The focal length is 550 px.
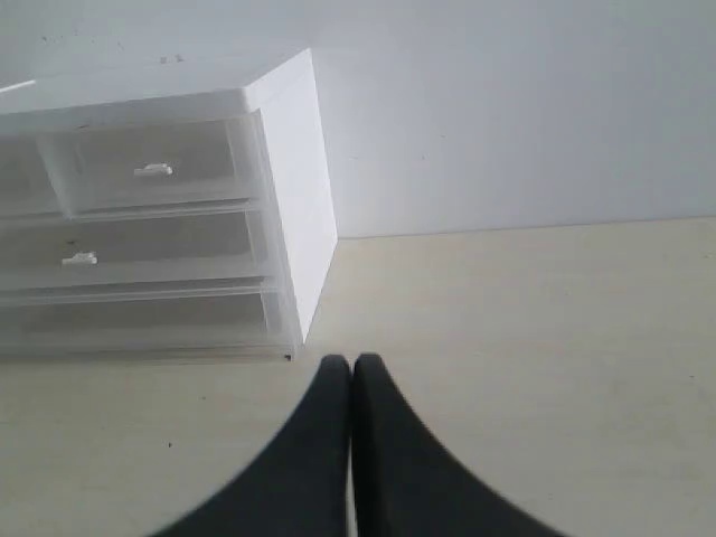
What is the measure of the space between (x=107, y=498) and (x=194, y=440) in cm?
6.6

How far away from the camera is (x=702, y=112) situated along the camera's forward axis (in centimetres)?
58.1

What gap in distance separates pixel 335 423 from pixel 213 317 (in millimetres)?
429

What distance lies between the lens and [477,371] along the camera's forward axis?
438 mm

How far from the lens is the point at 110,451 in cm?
41.5

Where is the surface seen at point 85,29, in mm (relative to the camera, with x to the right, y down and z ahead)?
(-304, -244, 625)

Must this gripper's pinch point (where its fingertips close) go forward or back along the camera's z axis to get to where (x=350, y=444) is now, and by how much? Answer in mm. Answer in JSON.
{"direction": "back", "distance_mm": 23}

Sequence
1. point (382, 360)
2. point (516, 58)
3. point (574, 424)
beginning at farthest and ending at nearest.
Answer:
point (516, 58), point (382, 360), point (574, 424)

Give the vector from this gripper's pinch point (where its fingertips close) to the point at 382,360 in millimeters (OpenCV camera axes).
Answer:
(22, 65, 348)

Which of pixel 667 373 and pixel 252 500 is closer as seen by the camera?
pixel 252 500

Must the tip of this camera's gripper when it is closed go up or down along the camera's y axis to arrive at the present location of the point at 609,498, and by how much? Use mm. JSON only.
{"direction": "down", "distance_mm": 113}

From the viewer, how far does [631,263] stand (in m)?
0.56

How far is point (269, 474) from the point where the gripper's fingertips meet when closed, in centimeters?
5.1

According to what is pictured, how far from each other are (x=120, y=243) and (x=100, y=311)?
79mm

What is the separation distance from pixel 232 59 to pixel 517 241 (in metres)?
0.38

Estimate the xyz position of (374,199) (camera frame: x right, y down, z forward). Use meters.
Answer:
(0.022, -0.057, 0.670)

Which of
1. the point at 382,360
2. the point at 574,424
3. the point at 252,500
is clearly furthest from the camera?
the point at 382,360

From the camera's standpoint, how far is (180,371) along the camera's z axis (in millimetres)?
494

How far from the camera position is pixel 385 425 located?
86 mm

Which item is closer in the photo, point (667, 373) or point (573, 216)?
point (667, 373)

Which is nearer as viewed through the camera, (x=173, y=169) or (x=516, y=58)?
(x=173, y=169)

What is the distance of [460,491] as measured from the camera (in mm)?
70

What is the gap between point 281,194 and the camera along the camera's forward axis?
457 millimetres

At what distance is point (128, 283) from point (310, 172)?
204 millimetres

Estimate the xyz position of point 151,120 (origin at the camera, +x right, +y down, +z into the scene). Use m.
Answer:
(-0.150, -0.093, 0.406)

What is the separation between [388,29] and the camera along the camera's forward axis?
1.914ft

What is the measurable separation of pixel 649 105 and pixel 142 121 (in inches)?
19.68
